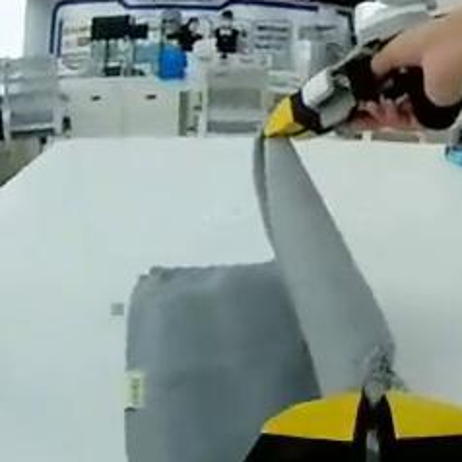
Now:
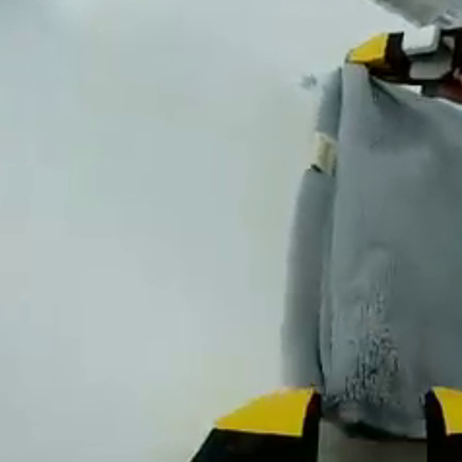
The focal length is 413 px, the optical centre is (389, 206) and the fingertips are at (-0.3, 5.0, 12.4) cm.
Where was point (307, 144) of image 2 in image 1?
[122, 387]
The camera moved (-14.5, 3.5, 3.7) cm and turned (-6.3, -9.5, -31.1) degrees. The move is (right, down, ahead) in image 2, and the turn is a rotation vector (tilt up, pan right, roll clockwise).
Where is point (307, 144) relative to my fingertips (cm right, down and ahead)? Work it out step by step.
Match in image 1: (122, 387)
Lens distortion: too large to triangulate
Depth ≈ 26.5 cm
Right of the camera = (x - centre x) · depth / focal length = (307 - 389) · 26.5 / 413 = -5.3 cm
Down from the camera = (y - centre y) · depth / focal length = (144 - 206) · 26.5 / 413 = -4.0 cm
From the fingertips = (right, down, depth) - fingertips = (-5.3, -4.0, 26.5) - (-0.3, 5.0, 12.4) = (-5.0, -9.0, 14.1) cm
Between the fingers? no
